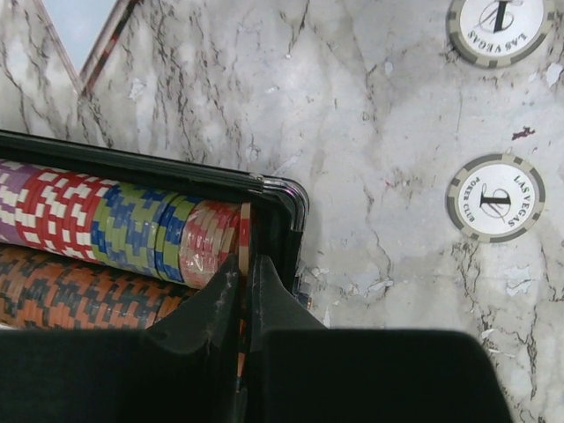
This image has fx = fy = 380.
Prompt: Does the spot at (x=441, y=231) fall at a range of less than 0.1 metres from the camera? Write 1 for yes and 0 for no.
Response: 0

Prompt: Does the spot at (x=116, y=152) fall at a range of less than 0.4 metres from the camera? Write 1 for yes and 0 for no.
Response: 1

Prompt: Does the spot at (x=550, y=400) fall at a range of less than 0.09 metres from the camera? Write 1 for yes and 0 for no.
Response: 0

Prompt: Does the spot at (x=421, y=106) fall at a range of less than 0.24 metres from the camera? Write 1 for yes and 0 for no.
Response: 1

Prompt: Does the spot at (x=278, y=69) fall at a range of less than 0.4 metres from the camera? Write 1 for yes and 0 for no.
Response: 1

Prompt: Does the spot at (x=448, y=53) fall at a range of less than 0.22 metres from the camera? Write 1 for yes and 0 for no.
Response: 1

